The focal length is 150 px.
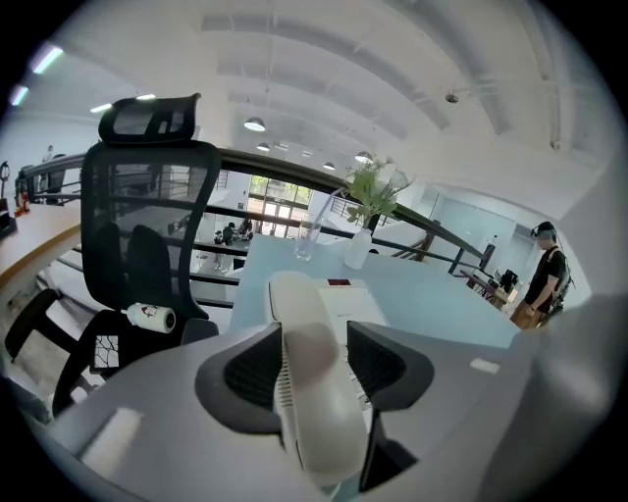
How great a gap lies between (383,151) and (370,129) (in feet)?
2.986

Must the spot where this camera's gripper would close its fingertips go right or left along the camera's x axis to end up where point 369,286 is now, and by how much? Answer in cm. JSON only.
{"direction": "right", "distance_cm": 13.9}

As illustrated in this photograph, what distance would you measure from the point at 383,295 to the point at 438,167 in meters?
4.034

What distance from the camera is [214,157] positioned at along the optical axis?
1.020 ft

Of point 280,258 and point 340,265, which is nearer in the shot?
point 280,258

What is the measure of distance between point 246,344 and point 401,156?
5090 mm

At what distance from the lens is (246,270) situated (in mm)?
302

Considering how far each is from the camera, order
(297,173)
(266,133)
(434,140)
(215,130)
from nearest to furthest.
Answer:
(297,173) < (434,140) < (215,130) < (266,133)

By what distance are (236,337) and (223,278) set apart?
2.315 ft

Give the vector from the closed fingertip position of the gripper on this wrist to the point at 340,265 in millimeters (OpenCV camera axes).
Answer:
(75, -7, 336)

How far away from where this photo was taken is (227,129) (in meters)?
3.570

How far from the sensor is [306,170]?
53.0cm

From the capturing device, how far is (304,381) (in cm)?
8.6

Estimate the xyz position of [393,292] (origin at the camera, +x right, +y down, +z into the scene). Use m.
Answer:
(0.225, 0.120, 0.378)

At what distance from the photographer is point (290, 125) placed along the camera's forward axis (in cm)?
405.5

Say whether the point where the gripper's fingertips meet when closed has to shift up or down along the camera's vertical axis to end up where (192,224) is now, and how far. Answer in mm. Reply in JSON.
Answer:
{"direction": "up", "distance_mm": 123}

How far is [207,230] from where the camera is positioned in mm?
4100

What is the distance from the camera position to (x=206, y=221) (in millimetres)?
4115

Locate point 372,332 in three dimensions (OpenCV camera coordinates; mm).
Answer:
(37, 52, 83)

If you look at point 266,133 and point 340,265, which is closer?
point 340,265

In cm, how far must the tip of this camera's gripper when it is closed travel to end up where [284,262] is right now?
27.7

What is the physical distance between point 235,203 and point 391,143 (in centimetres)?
620.9

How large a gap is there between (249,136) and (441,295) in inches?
252.01

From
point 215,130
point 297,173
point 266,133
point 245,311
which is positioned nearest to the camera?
point 245,311

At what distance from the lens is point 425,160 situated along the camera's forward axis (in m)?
2.831

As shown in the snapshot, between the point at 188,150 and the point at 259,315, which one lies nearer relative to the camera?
the point at 259,315

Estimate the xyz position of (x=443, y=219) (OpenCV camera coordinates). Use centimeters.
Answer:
(378.6, -91.0, 348.7)
